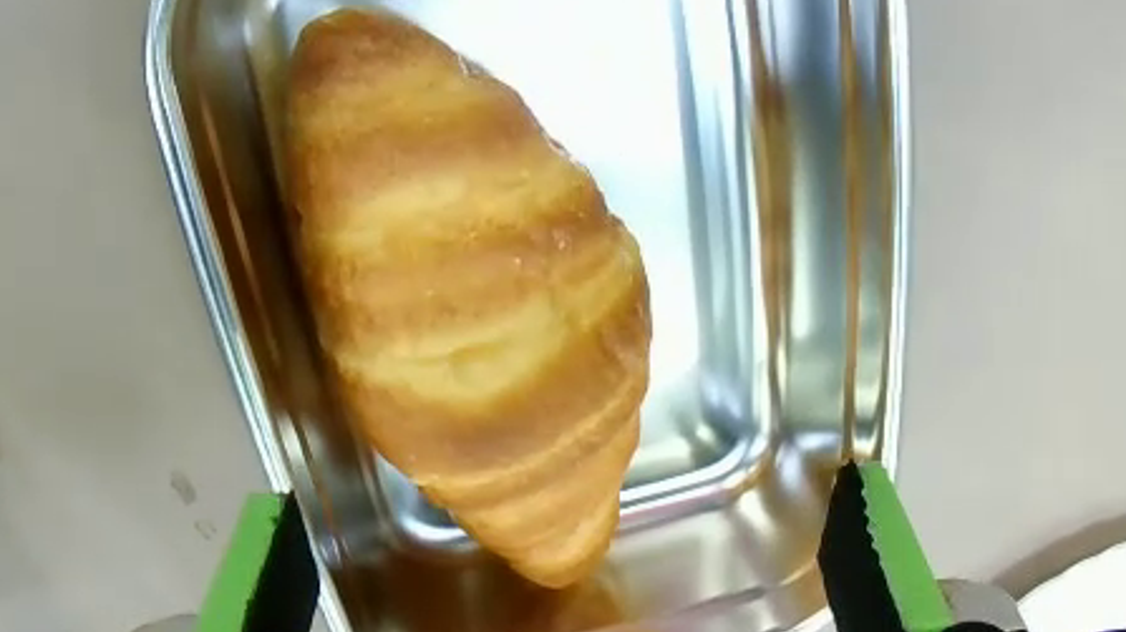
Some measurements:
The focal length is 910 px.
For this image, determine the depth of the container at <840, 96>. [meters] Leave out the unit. 0.167
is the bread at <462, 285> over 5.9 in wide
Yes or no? no
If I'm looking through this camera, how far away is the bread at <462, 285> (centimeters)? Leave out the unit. 16.7
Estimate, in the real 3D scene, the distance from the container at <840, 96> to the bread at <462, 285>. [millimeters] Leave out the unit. 81
